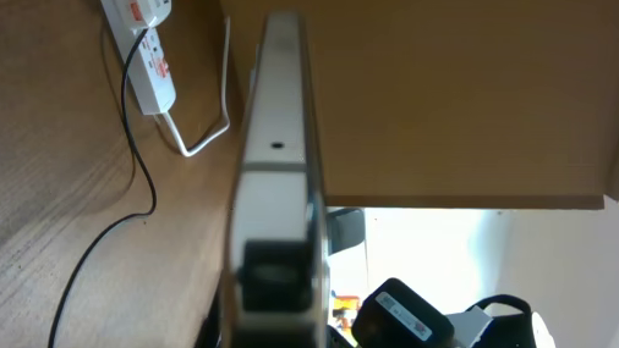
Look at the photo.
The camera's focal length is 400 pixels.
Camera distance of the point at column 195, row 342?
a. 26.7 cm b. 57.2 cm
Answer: b
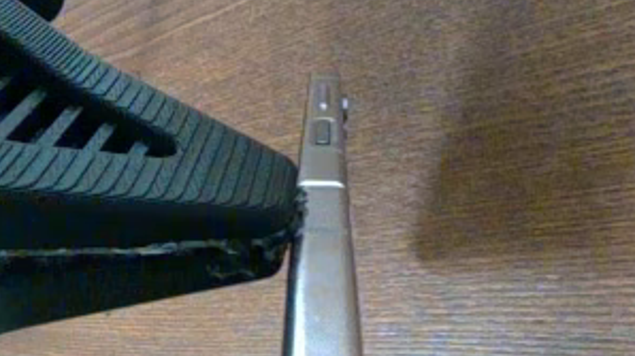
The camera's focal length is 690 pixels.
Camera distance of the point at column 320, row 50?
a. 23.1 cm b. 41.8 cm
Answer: a
